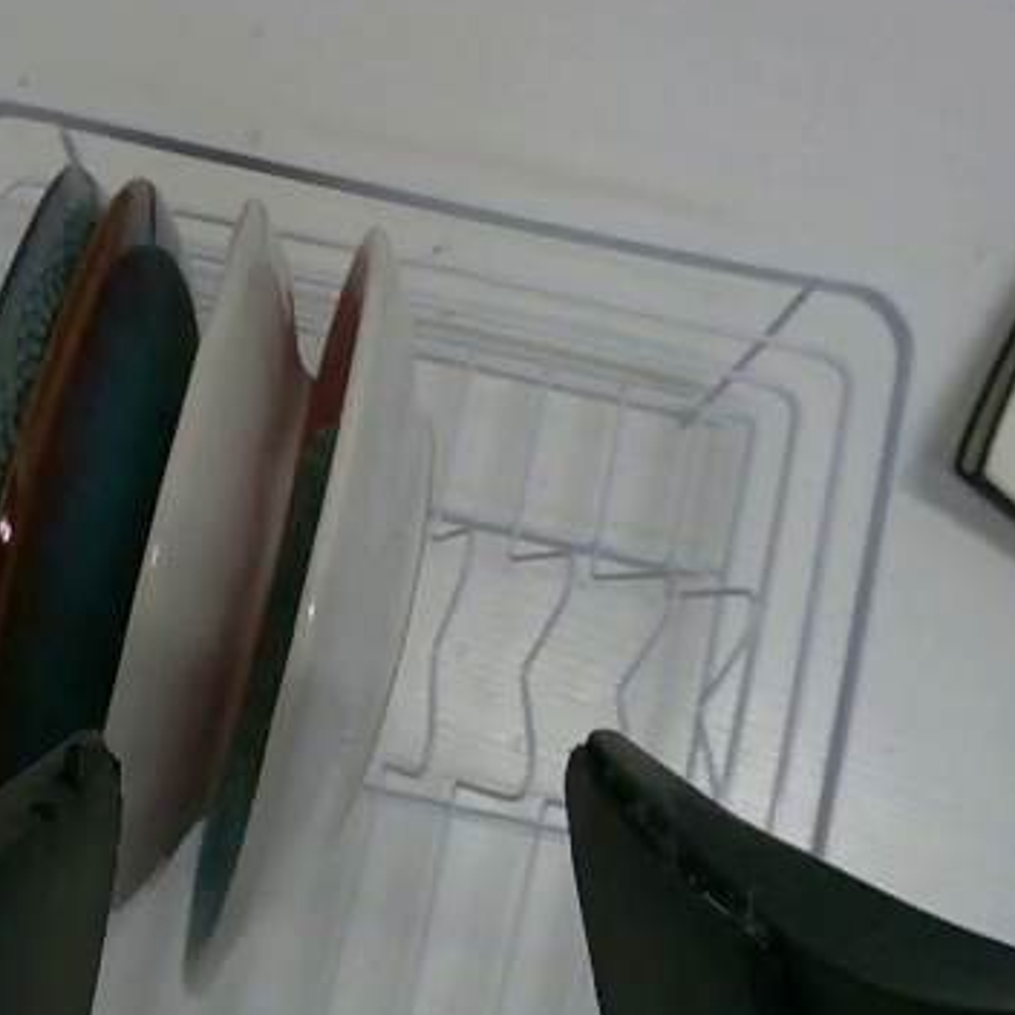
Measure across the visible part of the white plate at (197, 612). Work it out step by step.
Real span ≈ 16.1 cm
Edge pixels: (130, 895), (282, 246)
Span in pixels = √((282 − 130)² + (895 − 246)²) = 667 px
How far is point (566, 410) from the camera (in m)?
0.448
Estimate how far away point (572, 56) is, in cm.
46.3
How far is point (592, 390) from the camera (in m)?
0.449
